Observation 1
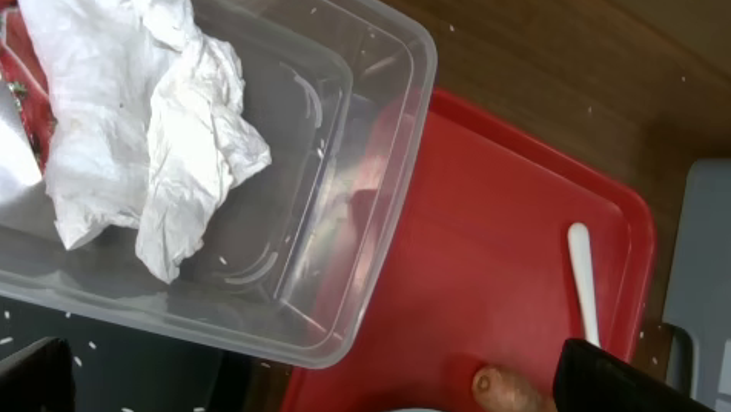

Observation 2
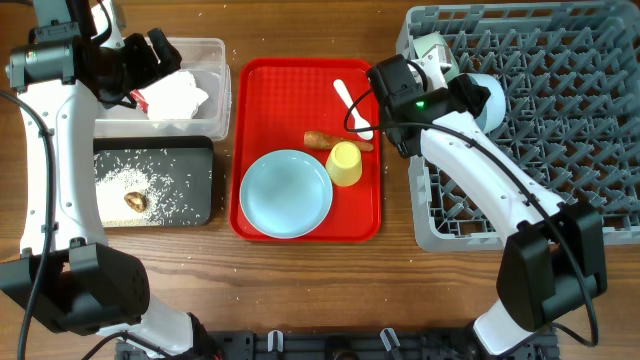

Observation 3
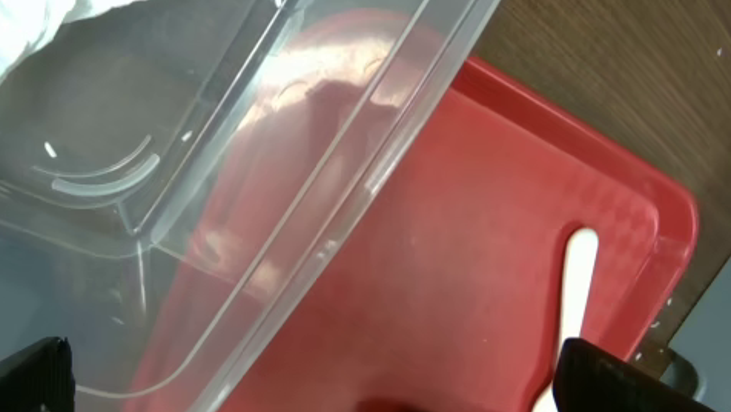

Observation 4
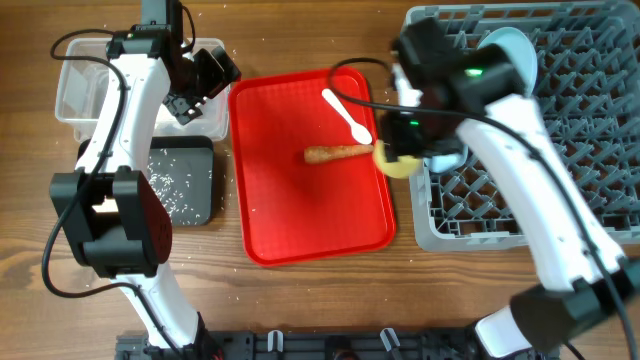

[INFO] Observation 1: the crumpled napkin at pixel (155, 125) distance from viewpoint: 0.274 metres.
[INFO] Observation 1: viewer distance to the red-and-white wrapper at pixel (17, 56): 0.248 metres.
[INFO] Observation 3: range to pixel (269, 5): 0.181 metres.
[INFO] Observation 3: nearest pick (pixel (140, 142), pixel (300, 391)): Pixel (140, 142).
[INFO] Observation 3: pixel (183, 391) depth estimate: 0.113 metres.
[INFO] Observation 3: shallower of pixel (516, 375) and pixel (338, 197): Pixel (338, 197).
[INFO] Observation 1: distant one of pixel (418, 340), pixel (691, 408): Pixel (418, 340).
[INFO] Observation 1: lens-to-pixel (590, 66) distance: 0.460 metres.
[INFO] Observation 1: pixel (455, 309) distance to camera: 0.396 metres.
